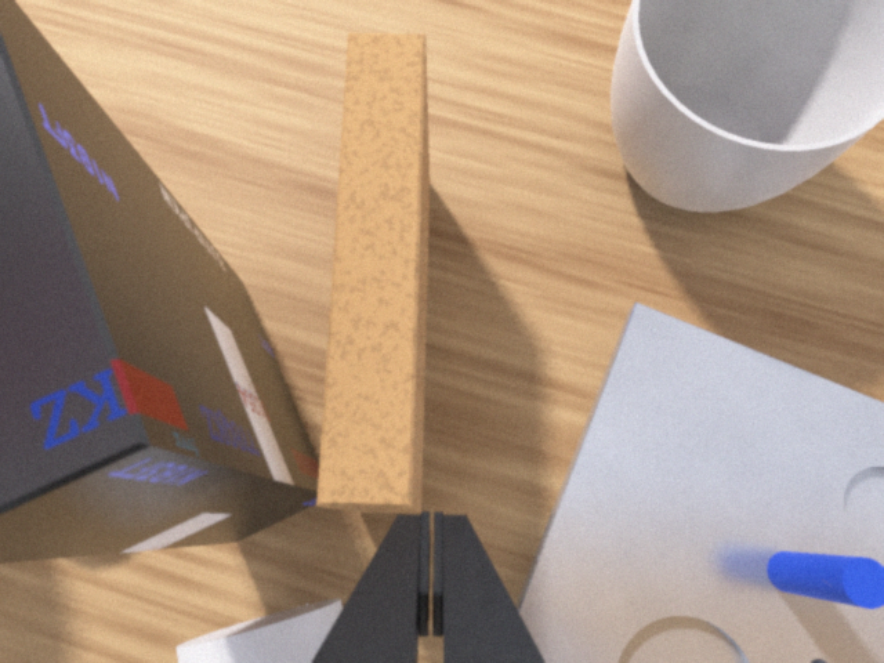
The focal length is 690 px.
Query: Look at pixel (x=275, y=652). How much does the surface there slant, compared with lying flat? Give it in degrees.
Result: 20
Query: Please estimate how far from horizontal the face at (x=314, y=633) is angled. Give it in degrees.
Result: 49
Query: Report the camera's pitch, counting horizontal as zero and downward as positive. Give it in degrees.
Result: 74
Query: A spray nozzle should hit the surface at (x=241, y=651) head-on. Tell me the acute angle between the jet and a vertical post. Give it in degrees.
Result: 1
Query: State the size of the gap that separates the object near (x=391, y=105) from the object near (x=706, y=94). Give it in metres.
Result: 0.058
